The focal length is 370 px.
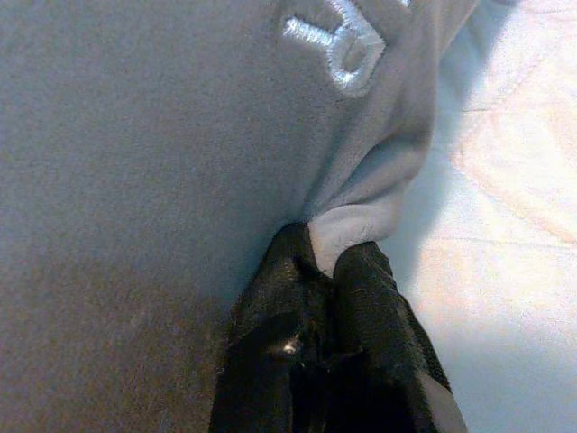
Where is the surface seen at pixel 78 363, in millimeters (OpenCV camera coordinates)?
(-35, 25, 61)

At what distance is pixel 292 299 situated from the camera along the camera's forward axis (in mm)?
66

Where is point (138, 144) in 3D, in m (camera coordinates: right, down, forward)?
(-0.026, -0.012, 0.063)

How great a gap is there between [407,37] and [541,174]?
0.097m

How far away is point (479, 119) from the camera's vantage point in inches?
6.31

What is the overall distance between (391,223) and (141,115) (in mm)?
60

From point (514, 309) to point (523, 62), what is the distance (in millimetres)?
115

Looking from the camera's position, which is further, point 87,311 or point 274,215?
point 274,215

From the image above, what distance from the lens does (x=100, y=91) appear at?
6.1 centimetres

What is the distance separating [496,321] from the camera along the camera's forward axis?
123 millimetres

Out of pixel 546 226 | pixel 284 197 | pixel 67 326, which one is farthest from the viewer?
pixel 546 226

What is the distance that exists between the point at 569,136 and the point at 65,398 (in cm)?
18.2

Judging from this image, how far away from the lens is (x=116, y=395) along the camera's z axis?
6.4 cm

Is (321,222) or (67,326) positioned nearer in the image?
(67,326)

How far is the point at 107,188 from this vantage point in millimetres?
62

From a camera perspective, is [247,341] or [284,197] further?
[284,197]

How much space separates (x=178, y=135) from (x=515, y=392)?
0.125m

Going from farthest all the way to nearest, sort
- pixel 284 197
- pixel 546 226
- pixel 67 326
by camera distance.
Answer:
pixel 546 226 > pixel 284 197 > pixel 67 326

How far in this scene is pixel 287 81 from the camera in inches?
2.80

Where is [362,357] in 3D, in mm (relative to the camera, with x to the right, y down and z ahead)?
(12, 24, 61)

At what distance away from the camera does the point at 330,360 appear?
0.062 meters

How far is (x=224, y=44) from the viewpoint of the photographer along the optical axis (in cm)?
6.5

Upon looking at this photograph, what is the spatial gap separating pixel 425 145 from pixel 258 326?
0.223 feet
